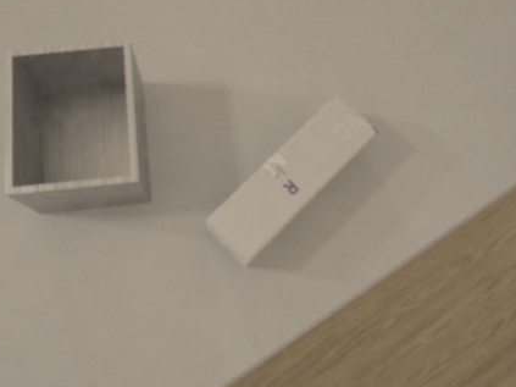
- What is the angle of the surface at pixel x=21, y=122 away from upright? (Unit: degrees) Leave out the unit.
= 0
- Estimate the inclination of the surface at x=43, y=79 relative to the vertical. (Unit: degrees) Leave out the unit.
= 0
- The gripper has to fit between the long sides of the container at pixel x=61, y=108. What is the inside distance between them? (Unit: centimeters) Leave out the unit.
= 5
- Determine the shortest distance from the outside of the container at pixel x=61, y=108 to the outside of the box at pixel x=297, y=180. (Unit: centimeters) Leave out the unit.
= 3
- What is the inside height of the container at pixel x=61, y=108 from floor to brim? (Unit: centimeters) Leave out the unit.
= 4
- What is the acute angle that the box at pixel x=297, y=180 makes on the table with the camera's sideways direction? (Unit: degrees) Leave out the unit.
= 45
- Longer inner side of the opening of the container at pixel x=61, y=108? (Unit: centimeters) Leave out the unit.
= 6
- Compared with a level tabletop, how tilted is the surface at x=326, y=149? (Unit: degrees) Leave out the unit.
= 0
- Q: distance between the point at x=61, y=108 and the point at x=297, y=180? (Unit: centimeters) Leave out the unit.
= 13
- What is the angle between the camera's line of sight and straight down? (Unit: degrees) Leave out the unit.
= 13
